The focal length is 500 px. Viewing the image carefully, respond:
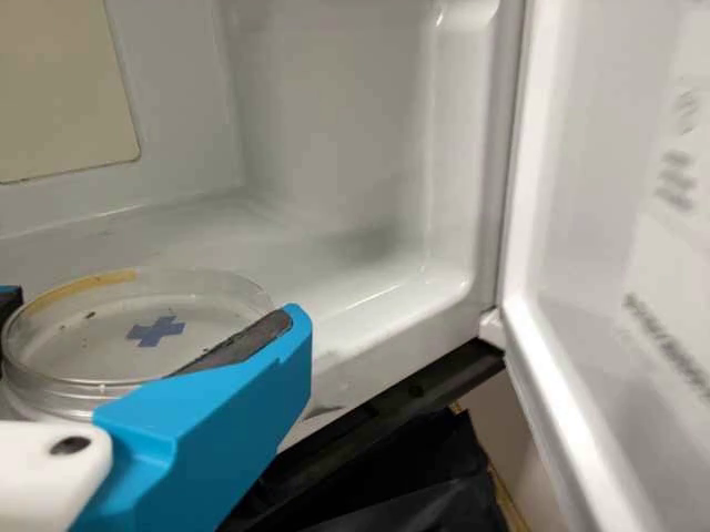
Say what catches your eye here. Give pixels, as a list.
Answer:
- clear petri dish (122, 353)
- blue cross (155, 329)

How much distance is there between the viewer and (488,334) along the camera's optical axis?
28.2 centimetres

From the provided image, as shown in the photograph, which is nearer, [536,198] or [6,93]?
[536,198]

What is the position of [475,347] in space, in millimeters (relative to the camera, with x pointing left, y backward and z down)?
(-70, -289, 47)

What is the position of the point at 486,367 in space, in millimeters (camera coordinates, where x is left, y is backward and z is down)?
(-74, -283, 58)

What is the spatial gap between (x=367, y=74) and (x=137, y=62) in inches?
7.17

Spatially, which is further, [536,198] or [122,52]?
[122,52]

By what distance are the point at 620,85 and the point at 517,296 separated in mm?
112

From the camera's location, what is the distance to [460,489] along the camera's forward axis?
0.244 meters

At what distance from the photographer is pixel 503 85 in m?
0.229

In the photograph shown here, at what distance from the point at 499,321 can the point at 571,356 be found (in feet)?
0.296

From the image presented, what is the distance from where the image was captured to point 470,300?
0.275 metres

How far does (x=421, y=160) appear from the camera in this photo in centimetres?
27.8

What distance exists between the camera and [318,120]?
1.106ft

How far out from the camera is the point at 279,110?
367mm

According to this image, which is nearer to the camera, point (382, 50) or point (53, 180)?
point (382, 50)

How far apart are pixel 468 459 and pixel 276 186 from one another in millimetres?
246

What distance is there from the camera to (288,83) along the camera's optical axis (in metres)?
0.350
